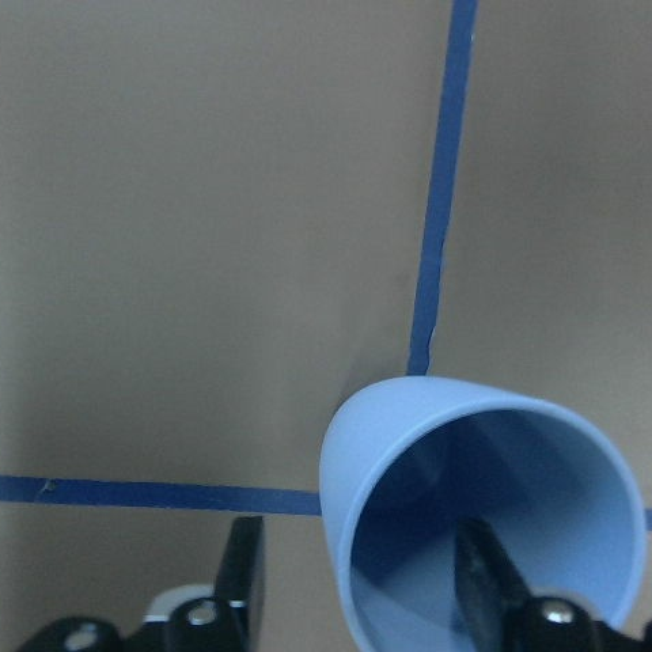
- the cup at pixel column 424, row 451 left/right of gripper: Right.
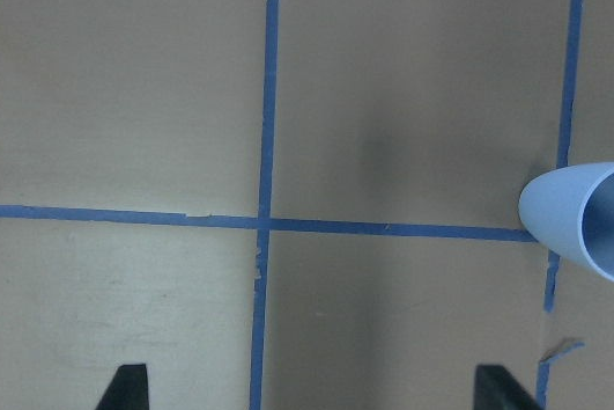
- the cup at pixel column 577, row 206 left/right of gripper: Right.
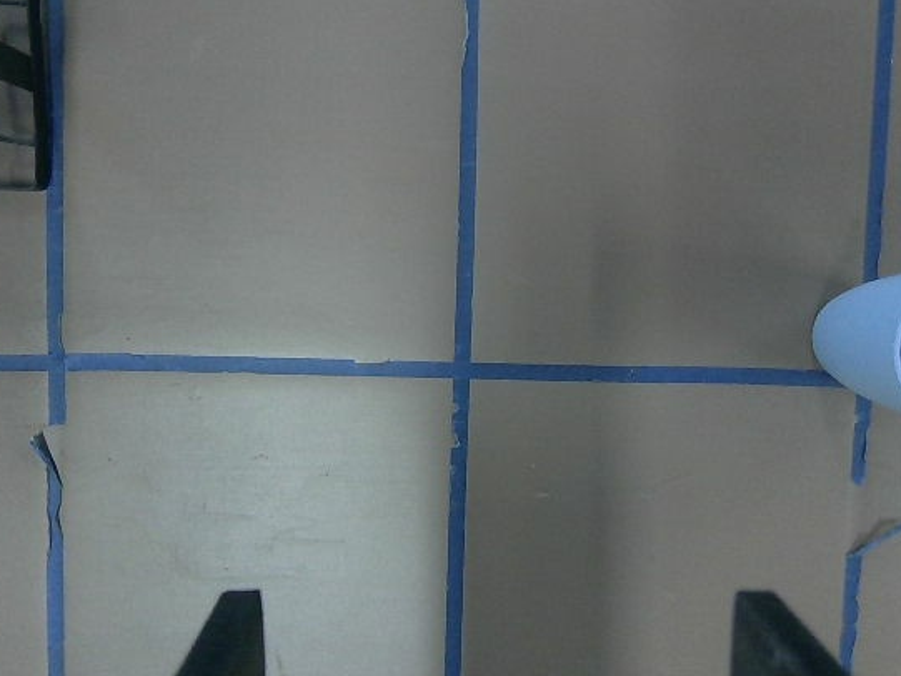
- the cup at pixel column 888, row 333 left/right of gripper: Right.
